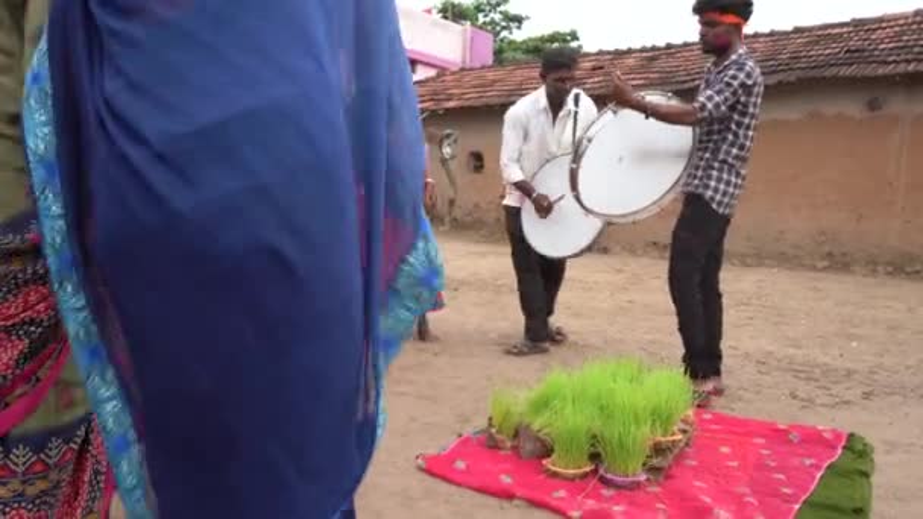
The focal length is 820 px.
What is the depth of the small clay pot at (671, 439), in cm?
298.2
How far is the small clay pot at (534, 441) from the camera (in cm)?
308.4
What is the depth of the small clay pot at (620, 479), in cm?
282.6
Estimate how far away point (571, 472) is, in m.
2.895
